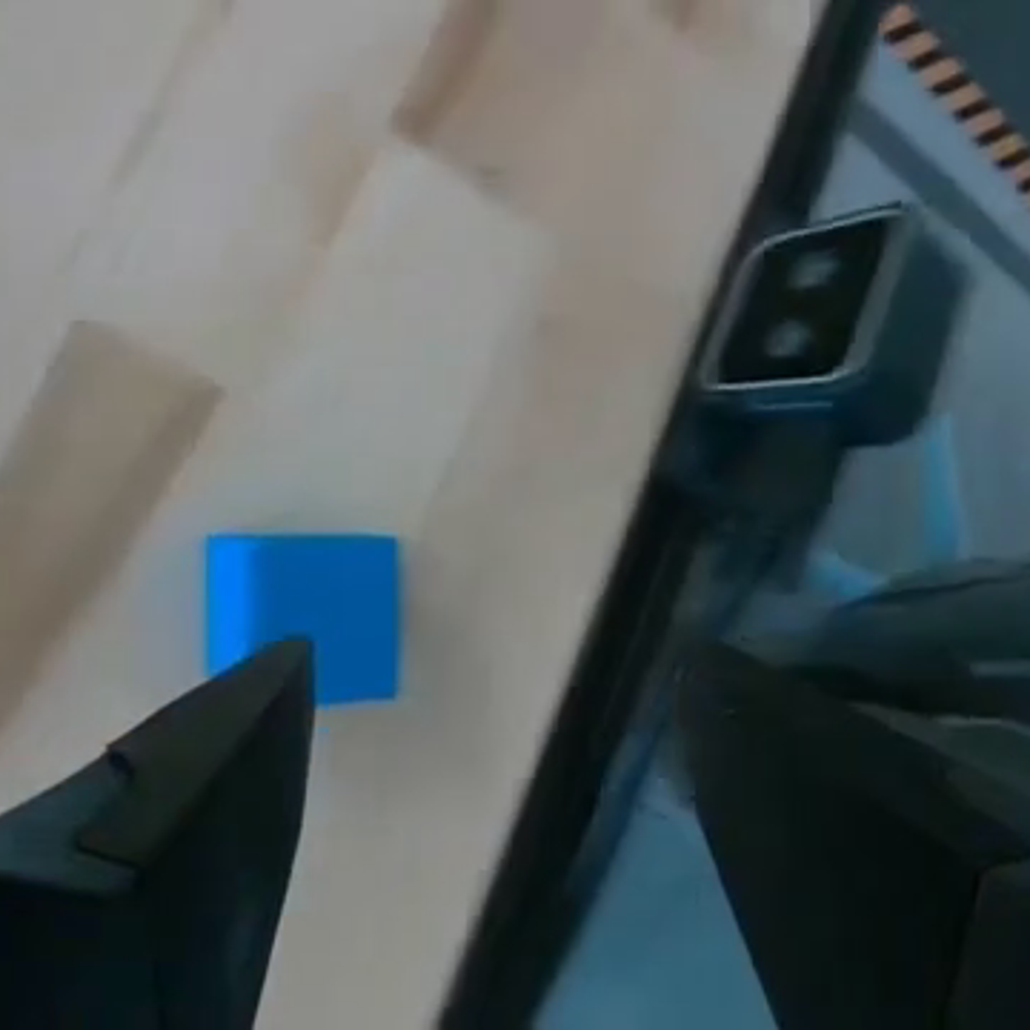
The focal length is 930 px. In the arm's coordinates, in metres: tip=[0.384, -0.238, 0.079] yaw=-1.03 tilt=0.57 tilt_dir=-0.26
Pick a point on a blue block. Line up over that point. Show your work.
Blue block: at (296, 585)
Where the gripper would land: (340, 643)
Gap right in the image ≈ -0.009 m
Gap up in the image ≈ 0.011 m
Image right, in the arm's axes = (cos(yaw), sin(yaw)) = (cos(-1.03), sin(-1.03)) = (0.515, -0.857)
Image up, in the arm's axes = (-sin(yaw), cos(yaw)) = (0.857, 0.515)
Move = gap right × image right + gap up × image up = -0.009 × (0.515, -0.857) + 0.011 × (0.857, 0.515) = (0.005, 0.013) m
New position = tip + move = (0.384, -0.238) + (0.005, 0.013) = (0.389, -0.225) m
Distance to move = √(0.005² + 0.013²) = 0.014 m
Already lined up (within 0.02 m)? 0.014 < 0.02, so yes
